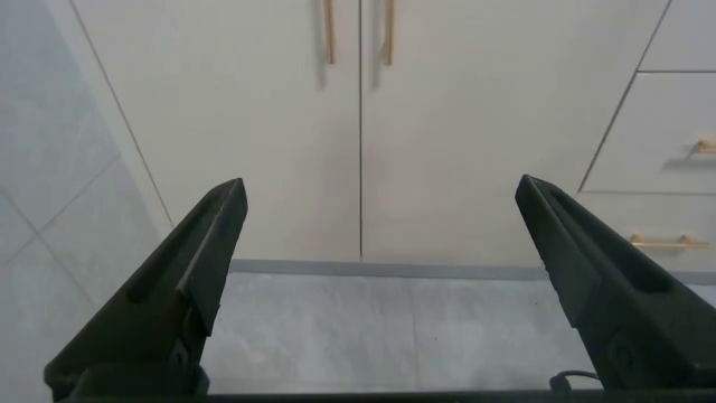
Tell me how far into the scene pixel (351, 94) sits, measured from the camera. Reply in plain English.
From the viewpoint of this photo, pixel (351, 94) is 57.4 cm away.

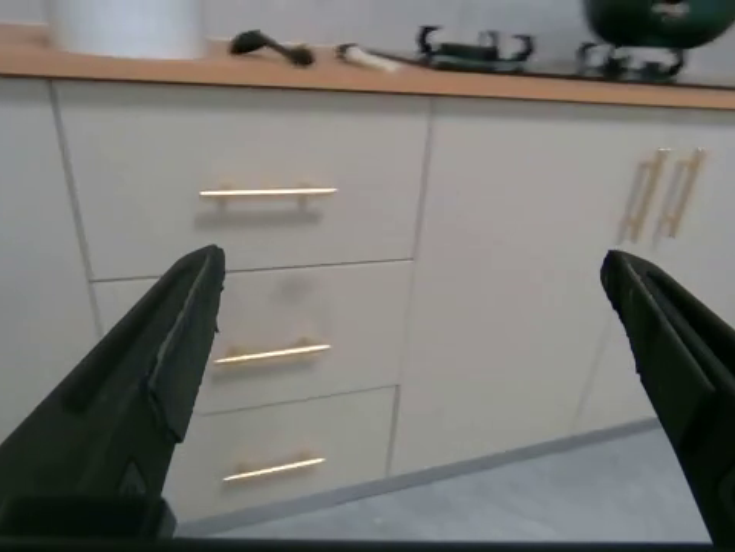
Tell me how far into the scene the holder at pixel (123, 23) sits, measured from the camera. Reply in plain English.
From the viewpoint of this photo, the holder at pixel (123, 23) is 48.1 cm away.

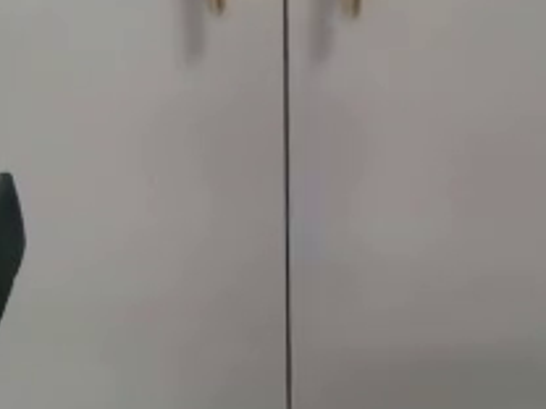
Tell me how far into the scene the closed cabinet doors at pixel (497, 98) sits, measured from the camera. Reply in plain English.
From the viewpoint of this photo, the closed cabinet doors at pixel (497, 98) is 58.4 cm away.

